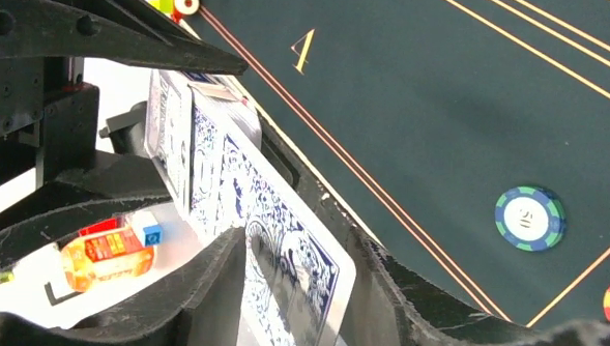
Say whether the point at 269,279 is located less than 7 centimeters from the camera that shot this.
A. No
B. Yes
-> A. No
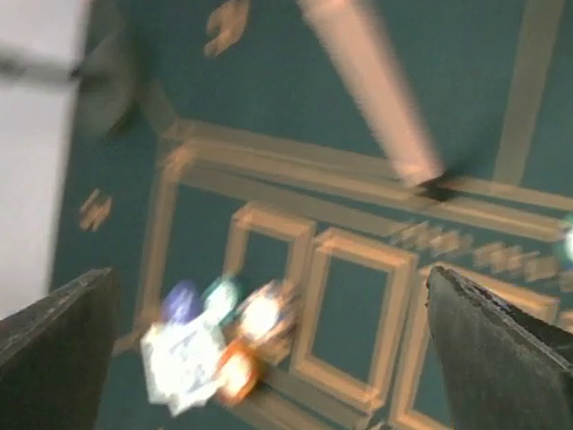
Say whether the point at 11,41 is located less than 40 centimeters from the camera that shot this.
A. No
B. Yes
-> A. No
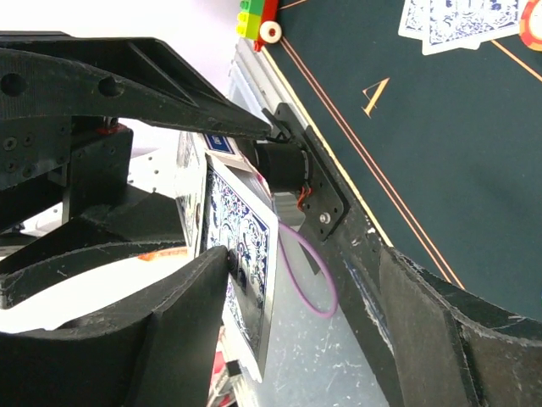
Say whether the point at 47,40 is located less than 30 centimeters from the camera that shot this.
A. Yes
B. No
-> A. Yes
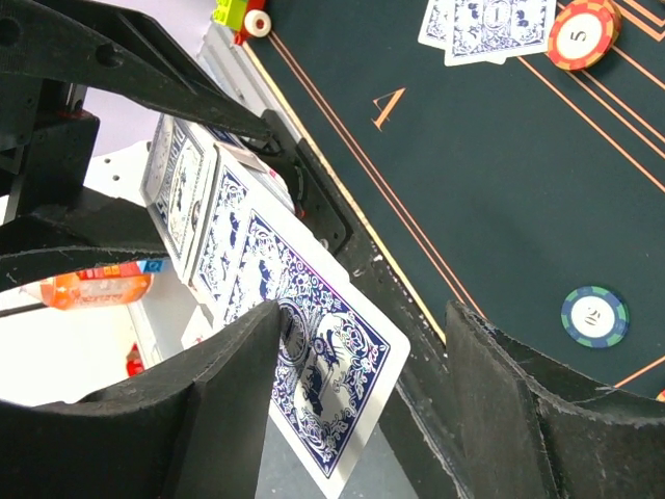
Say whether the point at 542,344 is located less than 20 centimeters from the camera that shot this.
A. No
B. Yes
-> A. No
